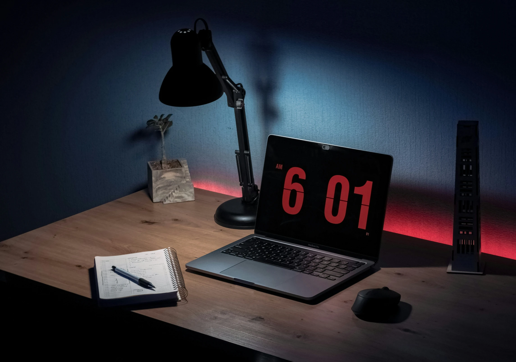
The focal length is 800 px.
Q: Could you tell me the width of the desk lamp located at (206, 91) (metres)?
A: 0.15 m
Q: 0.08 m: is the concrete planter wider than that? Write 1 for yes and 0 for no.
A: 1
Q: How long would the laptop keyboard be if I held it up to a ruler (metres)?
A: 0.27 m
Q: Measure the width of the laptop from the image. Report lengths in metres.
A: 0.28 m
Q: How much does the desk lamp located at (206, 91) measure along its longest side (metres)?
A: 0.42 m
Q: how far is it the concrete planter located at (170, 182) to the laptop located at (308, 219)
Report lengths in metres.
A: 0.41 m
